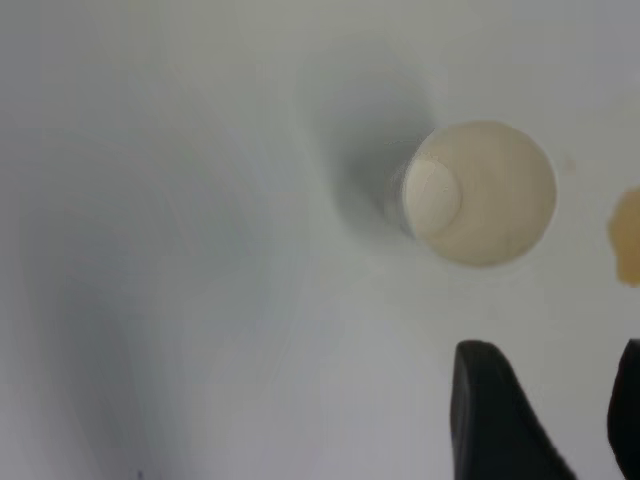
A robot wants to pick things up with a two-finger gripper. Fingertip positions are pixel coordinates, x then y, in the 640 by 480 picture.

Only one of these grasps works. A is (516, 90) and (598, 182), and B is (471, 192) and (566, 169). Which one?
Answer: B

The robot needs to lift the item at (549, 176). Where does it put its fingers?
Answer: [[479, 107], [560, 201]]

